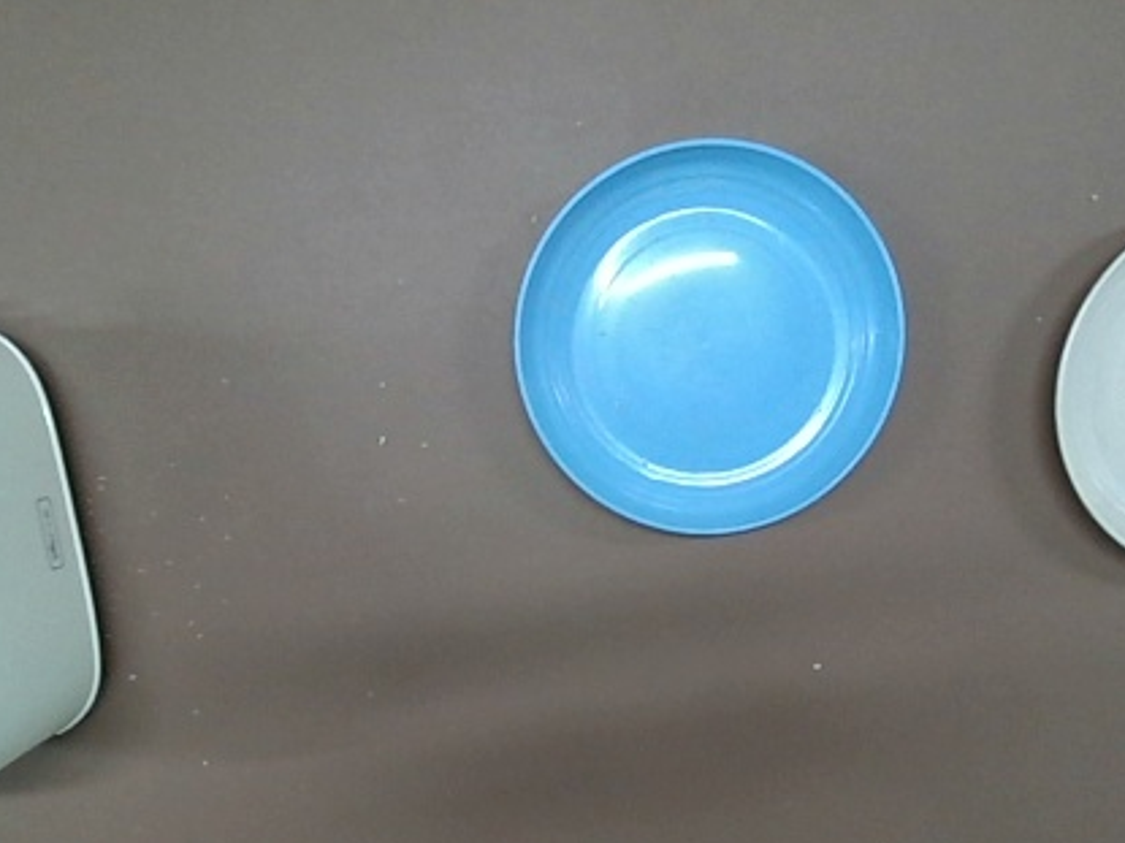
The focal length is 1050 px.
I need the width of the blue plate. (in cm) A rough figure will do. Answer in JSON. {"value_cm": 20}
